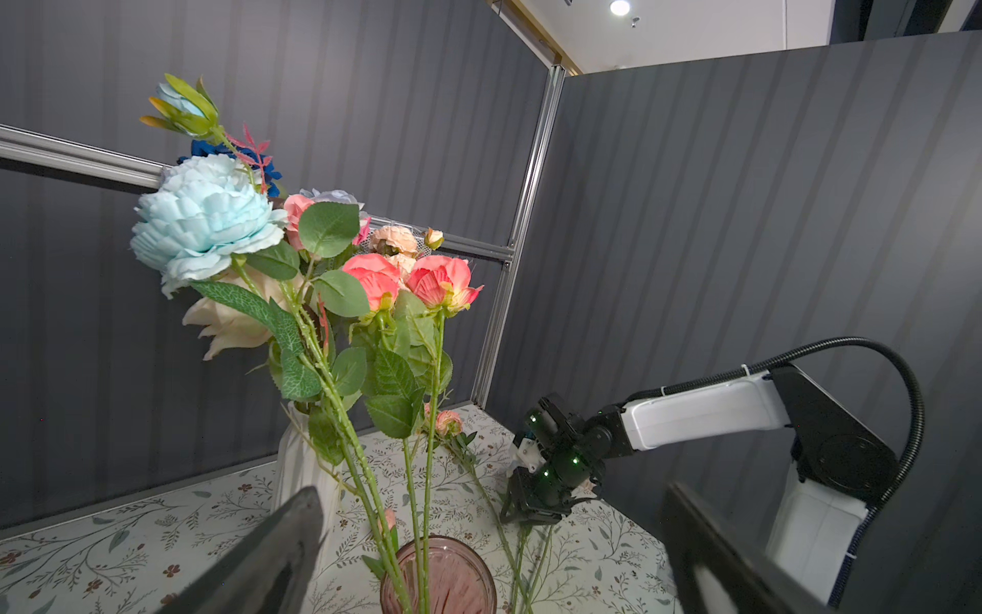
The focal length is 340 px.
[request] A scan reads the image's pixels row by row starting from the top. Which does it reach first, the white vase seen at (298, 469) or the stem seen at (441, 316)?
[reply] The stem
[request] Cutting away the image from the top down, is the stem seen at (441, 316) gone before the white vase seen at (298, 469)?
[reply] Yes
